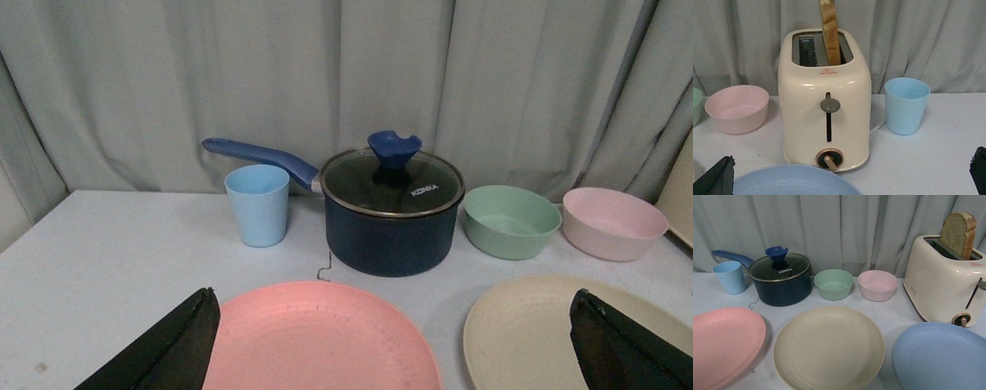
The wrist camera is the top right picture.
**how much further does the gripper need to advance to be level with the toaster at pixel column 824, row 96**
23.5 cm.

